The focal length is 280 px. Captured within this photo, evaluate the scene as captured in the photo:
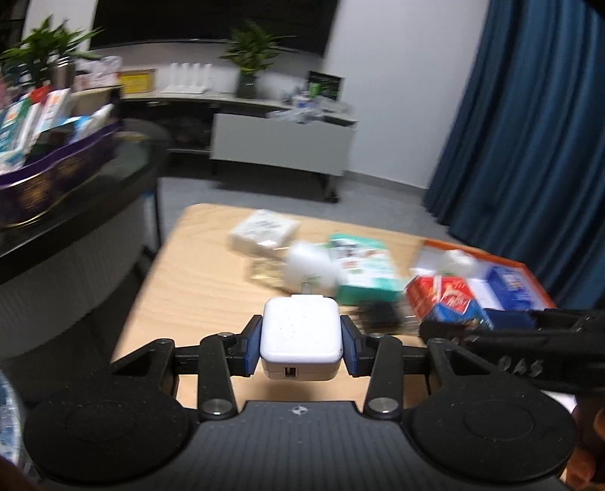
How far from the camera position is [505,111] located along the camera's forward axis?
100.5 centimetres

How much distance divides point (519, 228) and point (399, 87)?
103.1 centimetres

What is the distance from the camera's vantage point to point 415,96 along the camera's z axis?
1.39 meters

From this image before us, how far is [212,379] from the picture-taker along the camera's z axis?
72mm

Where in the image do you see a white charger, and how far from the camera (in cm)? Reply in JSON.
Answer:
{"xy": [301, 332], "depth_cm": 13.1}

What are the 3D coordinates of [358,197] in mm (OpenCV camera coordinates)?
(326, -352, 1571)

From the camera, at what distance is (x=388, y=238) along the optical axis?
1.450 ft

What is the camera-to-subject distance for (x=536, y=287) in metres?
0.34

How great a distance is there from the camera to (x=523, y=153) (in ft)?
3.17

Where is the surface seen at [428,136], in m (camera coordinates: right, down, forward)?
(0.818, -0.786, 1.567)

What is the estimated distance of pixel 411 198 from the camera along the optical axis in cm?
179.1

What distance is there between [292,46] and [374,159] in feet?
2.84

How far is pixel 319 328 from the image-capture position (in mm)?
133

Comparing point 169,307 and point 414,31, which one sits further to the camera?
point 414,31

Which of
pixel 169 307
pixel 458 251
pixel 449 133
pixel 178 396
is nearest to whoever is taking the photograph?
pixel 178 396

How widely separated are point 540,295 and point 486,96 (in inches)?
54.70

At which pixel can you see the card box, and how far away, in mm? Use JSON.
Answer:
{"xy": [448, 302], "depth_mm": 178}

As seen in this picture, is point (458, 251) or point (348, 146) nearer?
point (458, 251)

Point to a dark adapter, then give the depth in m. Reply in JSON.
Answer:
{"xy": [380, 315], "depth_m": 0.268}

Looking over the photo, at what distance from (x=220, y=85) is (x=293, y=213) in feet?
2.76
